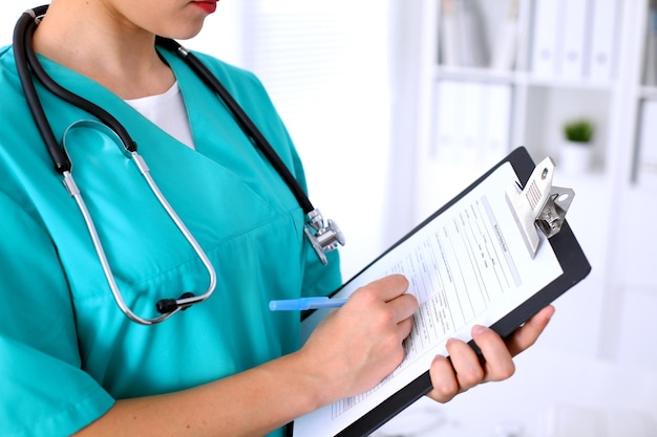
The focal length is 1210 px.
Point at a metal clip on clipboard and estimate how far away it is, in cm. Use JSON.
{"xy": [539, 204], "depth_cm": 90.7}
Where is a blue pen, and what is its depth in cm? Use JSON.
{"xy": [305, 304], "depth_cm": 100.0}
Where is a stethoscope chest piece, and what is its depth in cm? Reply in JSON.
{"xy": [322, 235], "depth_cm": 111.2}
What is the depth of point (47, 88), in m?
0.964
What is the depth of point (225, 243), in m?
1.009
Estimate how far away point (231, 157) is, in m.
1.082
